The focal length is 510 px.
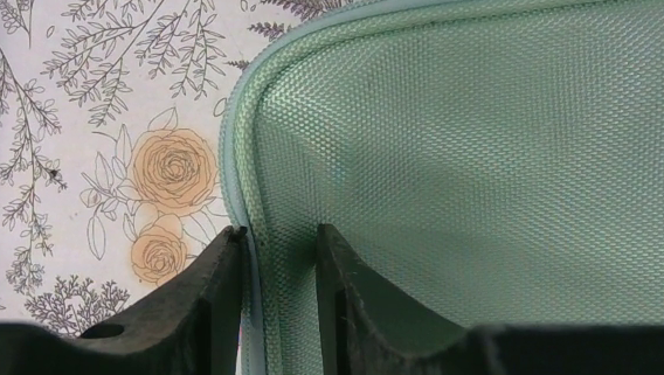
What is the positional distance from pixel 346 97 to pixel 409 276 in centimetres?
5.7

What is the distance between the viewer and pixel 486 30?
143 millimetres

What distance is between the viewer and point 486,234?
155 mm

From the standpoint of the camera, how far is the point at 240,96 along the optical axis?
140mm

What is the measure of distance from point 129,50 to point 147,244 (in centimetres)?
8.9

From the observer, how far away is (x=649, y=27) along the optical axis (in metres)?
0.14

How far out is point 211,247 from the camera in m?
0.12

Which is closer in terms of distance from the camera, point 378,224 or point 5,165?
point 378,224

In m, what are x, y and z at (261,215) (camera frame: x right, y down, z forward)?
(-0.021, 0.008, 0.145)

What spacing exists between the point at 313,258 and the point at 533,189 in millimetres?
67

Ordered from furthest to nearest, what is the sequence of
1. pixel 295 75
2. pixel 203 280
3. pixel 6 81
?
pixel 6 81
pixel 295 75
pixel 203 280

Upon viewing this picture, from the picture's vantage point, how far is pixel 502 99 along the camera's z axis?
147mm

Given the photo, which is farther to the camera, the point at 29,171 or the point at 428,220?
the point at 29,171

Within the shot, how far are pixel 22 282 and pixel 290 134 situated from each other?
16.9 cm

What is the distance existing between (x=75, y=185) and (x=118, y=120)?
0.04 meters

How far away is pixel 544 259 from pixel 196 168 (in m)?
0.15

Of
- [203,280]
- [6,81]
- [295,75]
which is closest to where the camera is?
[203,280]

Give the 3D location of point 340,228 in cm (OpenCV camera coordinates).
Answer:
(0.2, 1.2, 15.4)

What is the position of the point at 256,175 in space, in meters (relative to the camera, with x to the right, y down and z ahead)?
(-0.022, -0.003, 0.144)

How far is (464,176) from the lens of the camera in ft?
0.50

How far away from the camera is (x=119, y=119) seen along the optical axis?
221mm

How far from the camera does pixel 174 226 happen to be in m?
0.23
